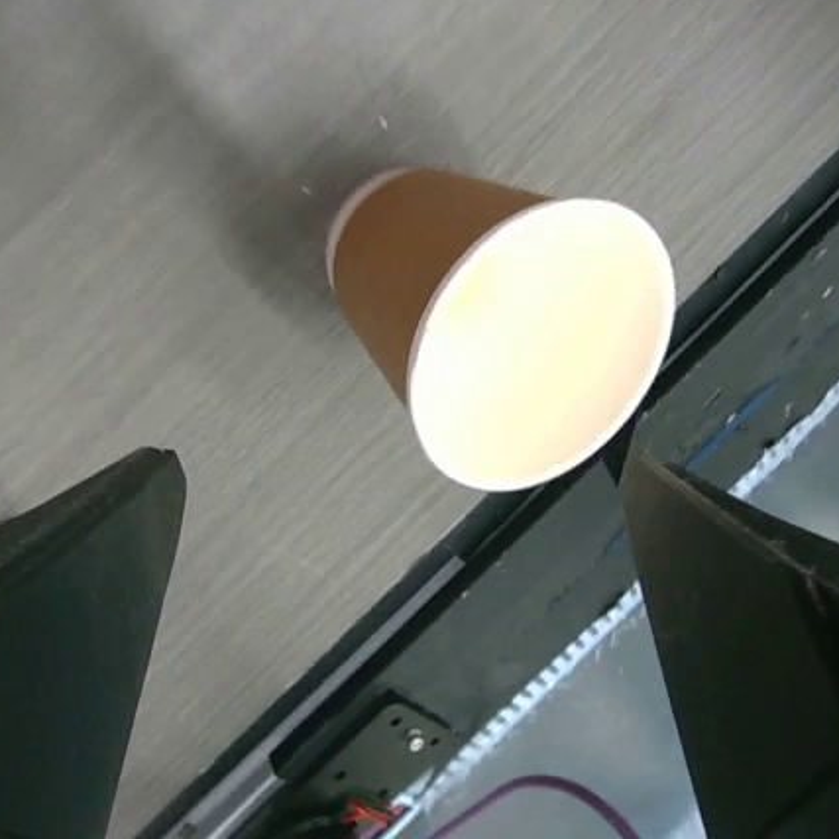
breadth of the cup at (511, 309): 0.100 meters
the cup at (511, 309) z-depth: 0.196 meters
